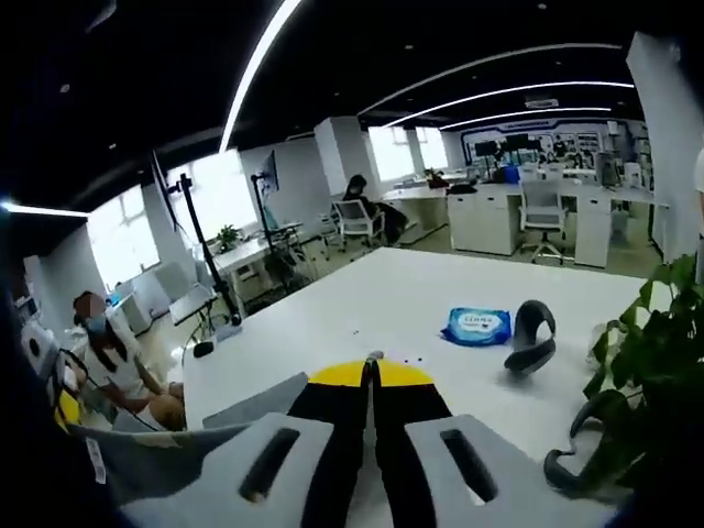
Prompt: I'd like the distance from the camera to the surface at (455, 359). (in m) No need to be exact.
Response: 0.47 m or so.

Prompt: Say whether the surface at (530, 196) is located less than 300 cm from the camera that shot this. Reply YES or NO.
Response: YES

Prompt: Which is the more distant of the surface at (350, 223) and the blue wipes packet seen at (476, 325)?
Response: The surface at (350, 223), by depth.

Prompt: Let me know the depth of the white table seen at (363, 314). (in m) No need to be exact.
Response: Depth: 0.75 m.

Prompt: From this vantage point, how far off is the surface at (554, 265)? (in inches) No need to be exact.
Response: 69 in from the camera.

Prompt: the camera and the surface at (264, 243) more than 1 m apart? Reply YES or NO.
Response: YES

